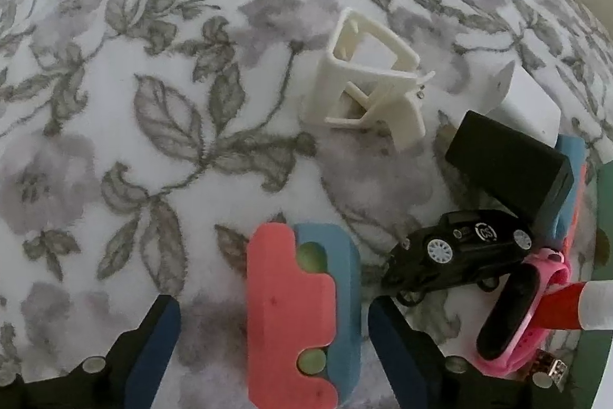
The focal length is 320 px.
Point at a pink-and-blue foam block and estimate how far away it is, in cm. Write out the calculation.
Position in the image: (302, 321)
Edge pixels: (246, 319), (361, 318)
Span in the image = sqrt((361 - 246)^2 + (319 - 318)^2) = 115 px
Actual span ≈ 4.2 cm
Depth = focal length * actual span / span in the image = 320 * 4.2 / 115 = 11.7 cm
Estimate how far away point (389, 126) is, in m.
0.132
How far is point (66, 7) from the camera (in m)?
0.160
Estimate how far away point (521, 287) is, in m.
0.104
